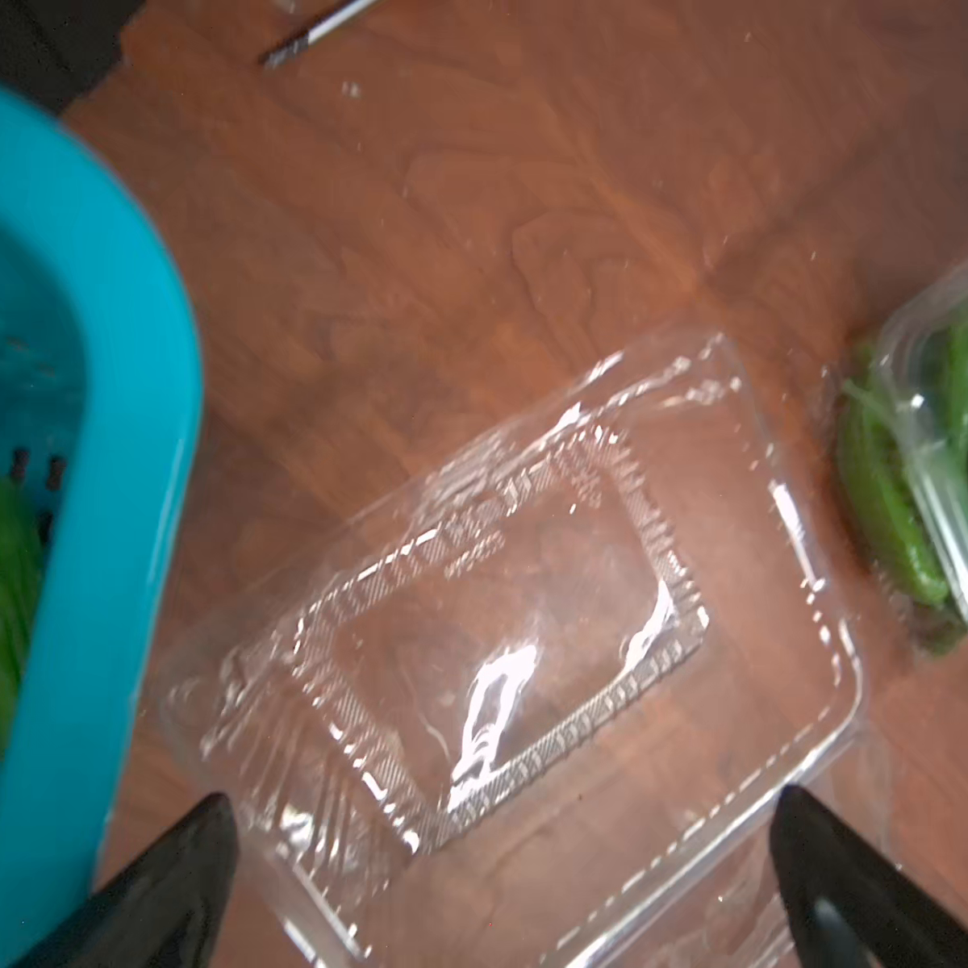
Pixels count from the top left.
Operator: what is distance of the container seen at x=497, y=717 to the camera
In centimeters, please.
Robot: ~19.9 centimeters
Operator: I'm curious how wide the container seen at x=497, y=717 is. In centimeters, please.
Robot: ~23.9 centimeters
